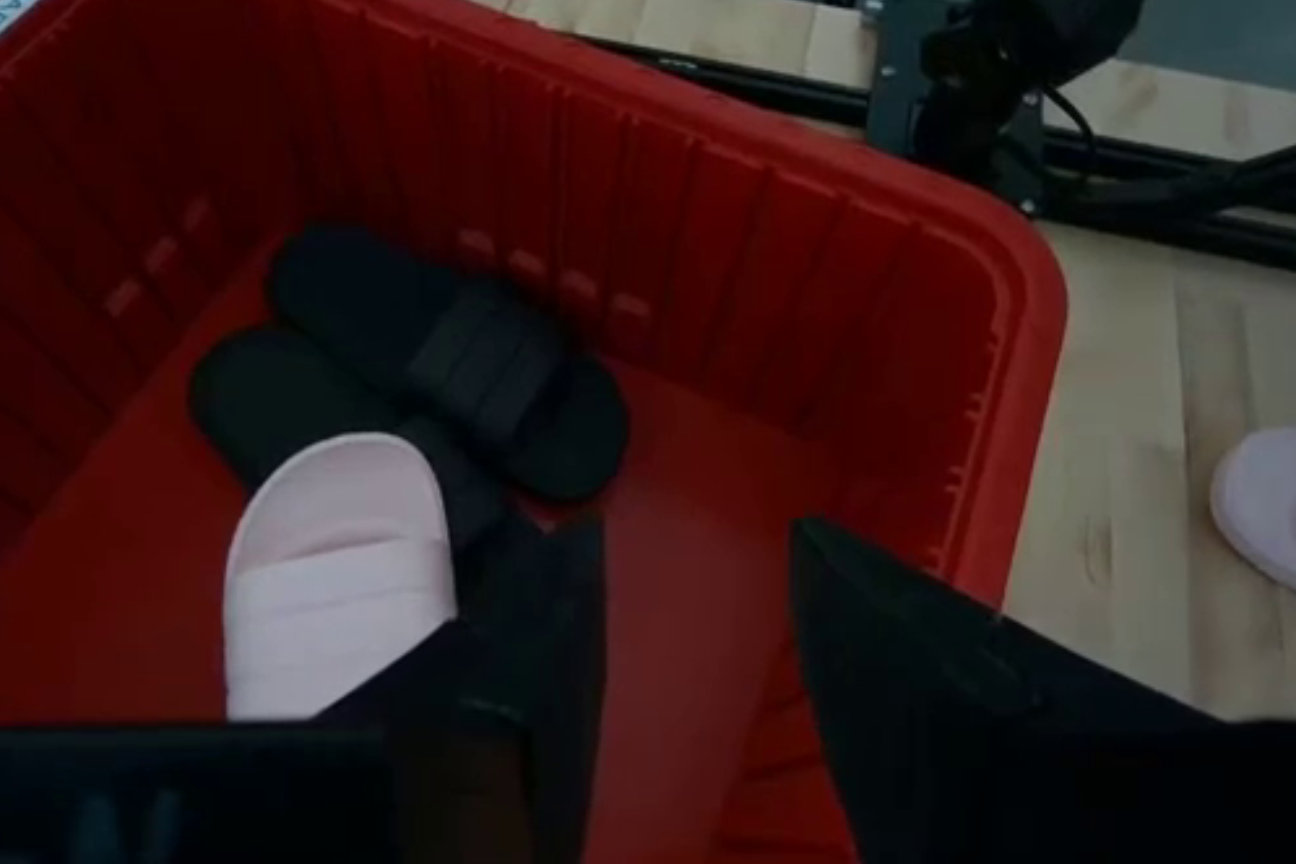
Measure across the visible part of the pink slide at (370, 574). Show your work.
Actual span ≈ 9.3 cm
Endpoints: (225, 579), (452, 572)
Apparent span = √((452 − 225)² + (579 − 572)²) = 227 px
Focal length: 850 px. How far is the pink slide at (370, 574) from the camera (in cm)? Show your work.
Depth = focal length × actual span ÷ apparent span = 850 × 9.3 ÷ 227 = 34.8 cm
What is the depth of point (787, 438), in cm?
49.4
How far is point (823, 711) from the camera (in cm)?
9.3
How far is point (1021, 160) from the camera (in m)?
0.58
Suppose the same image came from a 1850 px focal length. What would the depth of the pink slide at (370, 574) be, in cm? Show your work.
Depth = focal length × actual span ÷ apparent span = 1850 × 9.3 ÷ 227 = 75.8 cm
